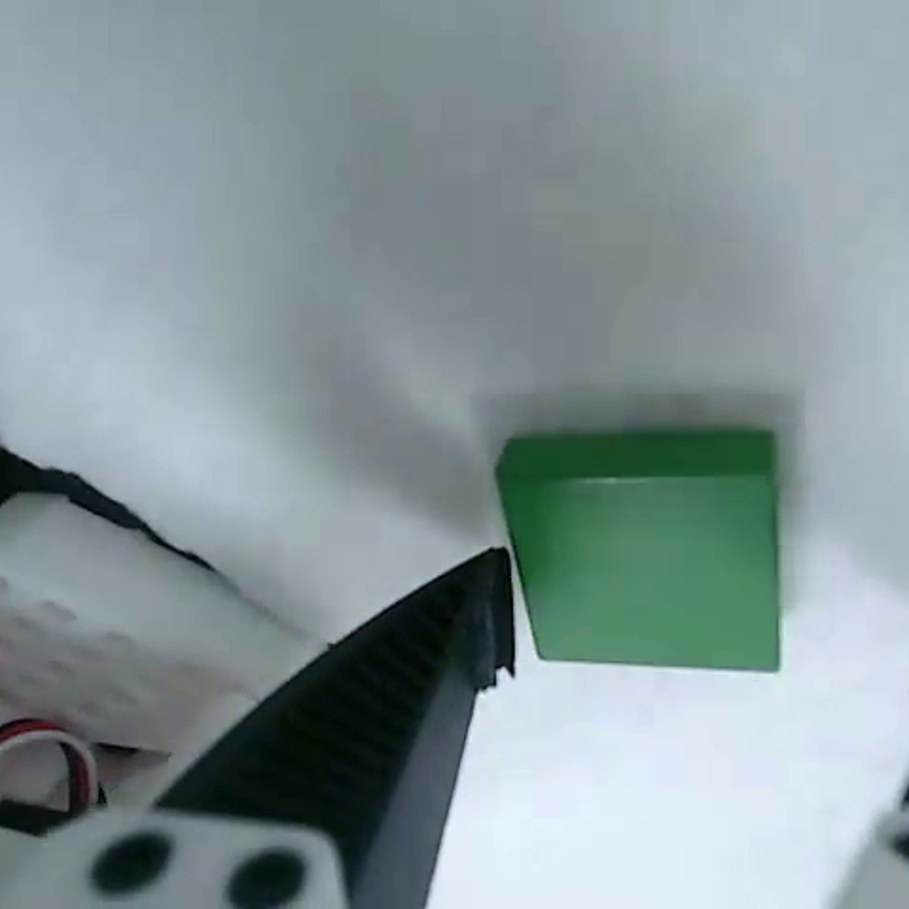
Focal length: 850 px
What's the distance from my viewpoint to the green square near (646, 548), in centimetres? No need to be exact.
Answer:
11 centimetres
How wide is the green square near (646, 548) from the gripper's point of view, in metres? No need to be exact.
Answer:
0.04 metres
